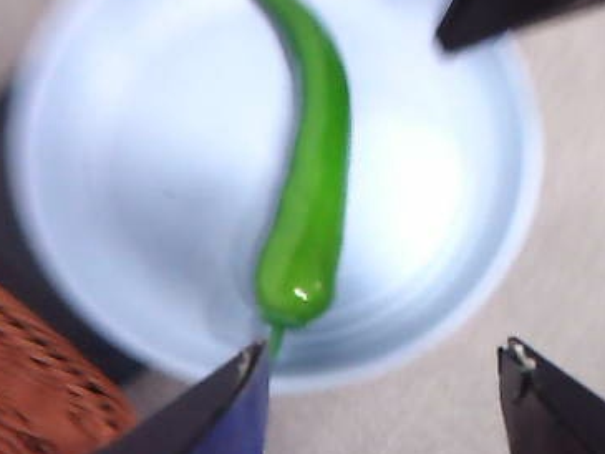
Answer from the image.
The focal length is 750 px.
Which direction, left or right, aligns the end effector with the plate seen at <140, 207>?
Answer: Left.
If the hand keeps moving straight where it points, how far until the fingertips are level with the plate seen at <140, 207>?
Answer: 241 millimeters.
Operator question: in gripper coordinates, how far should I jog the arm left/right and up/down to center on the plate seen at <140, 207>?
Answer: 124 millimeters to the left / 59 millimeters down.
